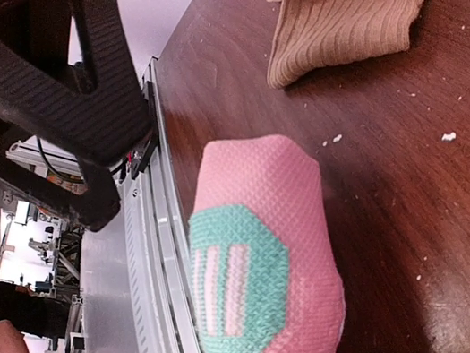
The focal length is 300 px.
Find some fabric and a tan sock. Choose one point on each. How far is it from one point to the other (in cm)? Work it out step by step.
Fabric: at (264, 176), depth ≈ 7.8 cm
Tan sock: at (320, 33), depth ≈ 12.3 cm
Difference across the image ≈ 7.8 cm
Depth difference = 12.3 - 7.8 = 4.5 cm
Straight-line distance = sqrt(difference across the image^2 + depth difference^2) = sqrt(7.8^2 + 4.5^2) = 9.0 cm
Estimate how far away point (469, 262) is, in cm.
7.6
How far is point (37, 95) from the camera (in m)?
0.04
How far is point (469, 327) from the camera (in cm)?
7.1
